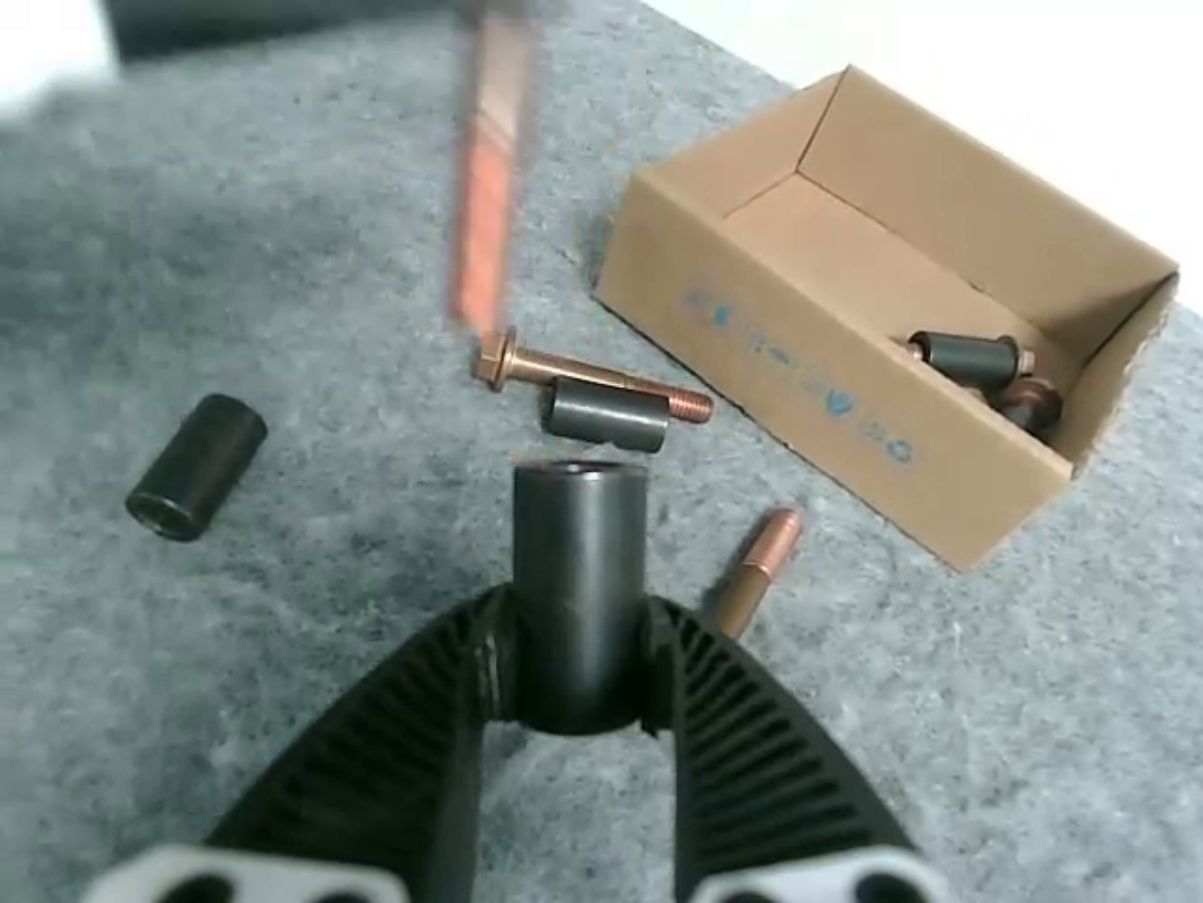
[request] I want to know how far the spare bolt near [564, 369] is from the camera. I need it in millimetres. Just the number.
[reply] 256
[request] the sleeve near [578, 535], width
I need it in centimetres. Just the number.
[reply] 1.8
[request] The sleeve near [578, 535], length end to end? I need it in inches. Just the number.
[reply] 1.4
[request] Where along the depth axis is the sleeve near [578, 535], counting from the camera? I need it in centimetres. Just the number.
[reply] 11.1
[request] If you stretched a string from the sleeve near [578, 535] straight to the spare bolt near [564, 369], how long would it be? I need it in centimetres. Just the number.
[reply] 15.0
